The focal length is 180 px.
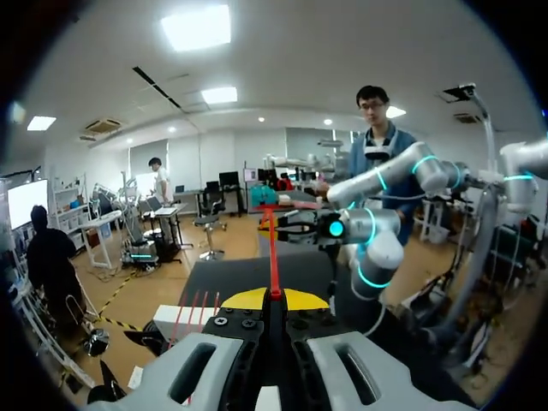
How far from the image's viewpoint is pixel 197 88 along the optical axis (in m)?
2.143

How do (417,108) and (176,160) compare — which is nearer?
(417,108)

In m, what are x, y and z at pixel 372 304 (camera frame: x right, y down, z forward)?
(0.320, 0.313, 0.494)

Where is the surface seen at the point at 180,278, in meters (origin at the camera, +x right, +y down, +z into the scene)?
(-1.221, 0.838, 1.920)

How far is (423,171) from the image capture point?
19.27 inches

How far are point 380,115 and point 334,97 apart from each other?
278.2 cm

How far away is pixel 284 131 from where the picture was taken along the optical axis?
184.83 inches

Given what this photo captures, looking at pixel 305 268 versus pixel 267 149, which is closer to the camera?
pixel 305 268

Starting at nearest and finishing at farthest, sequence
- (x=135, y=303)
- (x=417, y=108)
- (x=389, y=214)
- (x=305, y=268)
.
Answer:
1. (x=389, y=214)
2. (x=305, y=268)
3. (x=135, y=303)
4. (x=417, y=108)

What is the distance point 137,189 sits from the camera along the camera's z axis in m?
2.521

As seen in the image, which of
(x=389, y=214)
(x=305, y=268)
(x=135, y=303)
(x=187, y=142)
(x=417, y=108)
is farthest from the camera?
(x=187, y=142)

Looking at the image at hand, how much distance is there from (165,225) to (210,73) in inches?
98.68

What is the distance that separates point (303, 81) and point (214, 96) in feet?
4.953

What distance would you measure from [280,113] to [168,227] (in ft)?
10.720

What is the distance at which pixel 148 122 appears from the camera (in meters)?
2.945

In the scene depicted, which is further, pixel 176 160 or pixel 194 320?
pixel 176 160

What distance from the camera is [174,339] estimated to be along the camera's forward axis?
32.3 cm

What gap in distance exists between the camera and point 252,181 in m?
4.630

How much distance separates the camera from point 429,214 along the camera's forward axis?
8.615 feet

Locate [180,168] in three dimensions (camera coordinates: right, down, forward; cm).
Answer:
(-283.1, -125.9, 460.7)

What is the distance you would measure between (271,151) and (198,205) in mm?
2484

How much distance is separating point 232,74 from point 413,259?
3741 mm

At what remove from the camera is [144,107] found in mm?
2163
